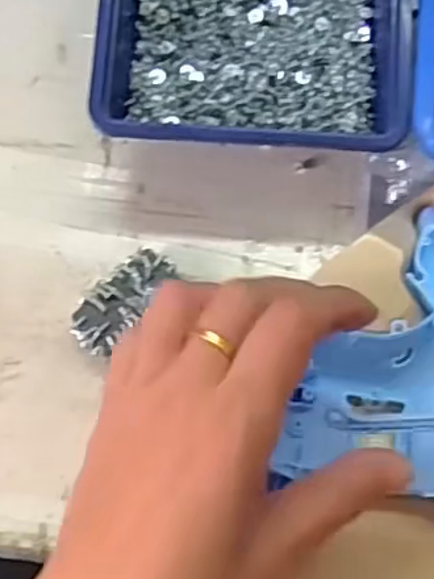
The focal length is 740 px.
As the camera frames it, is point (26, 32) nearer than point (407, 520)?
No

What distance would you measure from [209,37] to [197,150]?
2.25 inches

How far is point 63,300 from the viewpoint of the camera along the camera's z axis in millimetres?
356

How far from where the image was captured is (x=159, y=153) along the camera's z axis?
382 millimetres

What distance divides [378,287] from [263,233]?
0.266ft

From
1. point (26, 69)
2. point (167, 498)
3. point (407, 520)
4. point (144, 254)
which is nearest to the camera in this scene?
point (167, 498)

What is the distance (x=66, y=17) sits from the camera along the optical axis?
414 mm

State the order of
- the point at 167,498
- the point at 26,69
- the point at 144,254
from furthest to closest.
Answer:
the point at 26,69
the point at 144,254
the point at 167,498

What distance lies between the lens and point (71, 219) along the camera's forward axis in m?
0.373

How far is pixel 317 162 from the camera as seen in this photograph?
1.237ft

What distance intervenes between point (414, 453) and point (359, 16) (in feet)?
0.694

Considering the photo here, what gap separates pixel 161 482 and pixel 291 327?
0.059 metres

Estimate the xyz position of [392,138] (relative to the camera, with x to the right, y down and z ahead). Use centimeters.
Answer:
(7.8, -6.7, 32.4)

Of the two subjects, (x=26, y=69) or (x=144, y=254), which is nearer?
(x=144, y=254)

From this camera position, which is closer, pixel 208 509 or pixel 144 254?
pixel 208 509

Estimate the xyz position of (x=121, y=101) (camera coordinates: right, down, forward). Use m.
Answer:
(-0.045, -0.089, 0.348)

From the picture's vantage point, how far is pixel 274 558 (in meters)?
0.227

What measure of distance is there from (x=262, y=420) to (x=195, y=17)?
22.9 centimetres

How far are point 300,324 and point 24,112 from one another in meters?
0.239

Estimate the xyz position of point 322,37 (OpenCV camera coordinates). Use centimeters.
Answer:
(5.3, -12.5, 35.9)

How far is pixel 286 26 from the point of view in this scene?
0.361m

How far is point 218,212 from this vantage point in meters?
0.377

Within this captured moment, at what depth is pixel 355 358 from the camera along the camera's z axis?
1.030ft
